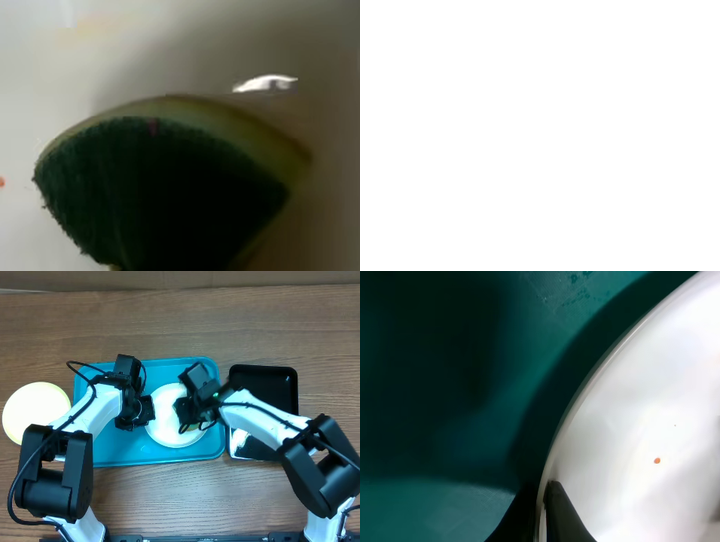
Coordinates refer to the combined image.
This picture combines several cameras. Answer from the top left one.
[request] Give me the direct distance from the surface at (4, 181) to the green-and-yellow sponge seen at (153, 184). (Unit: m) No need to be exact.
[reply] roughly 0.06 meters
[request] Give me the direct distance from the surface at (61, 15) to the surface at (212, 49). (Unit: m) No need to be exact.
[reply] roughly 0.04 meters
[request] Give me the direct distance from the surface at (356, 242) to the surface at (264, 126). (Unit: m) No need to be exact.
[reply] roughly 0.03 meters
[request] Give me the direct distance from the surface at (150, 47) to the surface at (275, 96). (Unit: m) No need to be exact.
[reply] roughly 0.03 meters
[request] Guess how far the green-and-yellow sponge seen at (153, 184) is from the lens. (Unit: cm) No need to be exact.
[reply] Around 9 centimeters.
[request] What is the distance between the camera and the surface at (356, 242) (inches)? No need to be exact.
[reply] Roughly 4 inches from the viewpoint.
